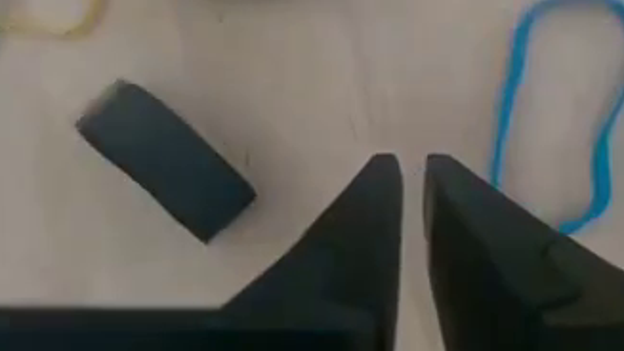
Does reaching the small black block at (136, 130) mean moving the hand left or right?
Left!
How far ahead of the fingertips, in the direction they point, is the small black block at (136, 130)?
Approx. 2.3 inches.
